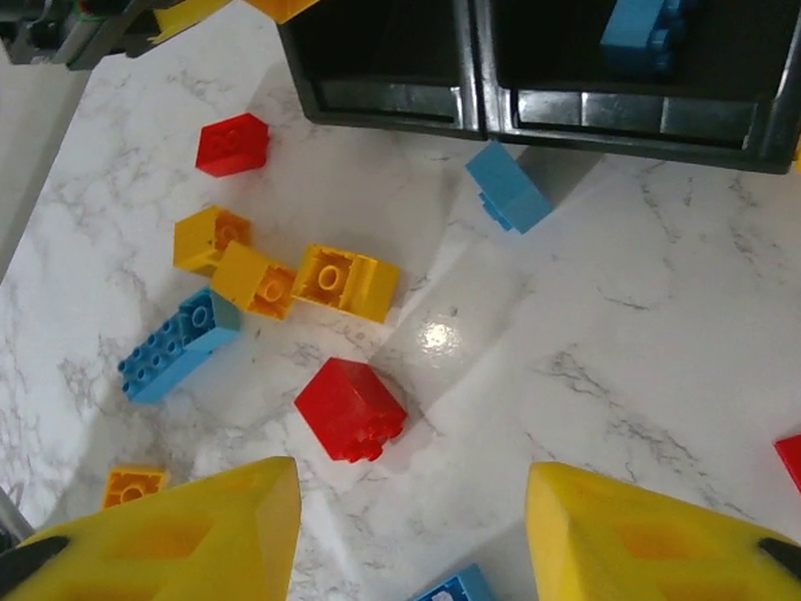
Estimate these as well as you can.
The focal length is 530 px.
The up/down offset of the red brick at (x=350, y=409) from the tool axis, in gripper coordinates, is 0.084 meters down.
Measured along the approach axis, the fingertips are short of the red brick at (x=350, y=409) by 0.129 meters.
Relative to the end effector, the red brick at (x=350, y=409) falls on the left.
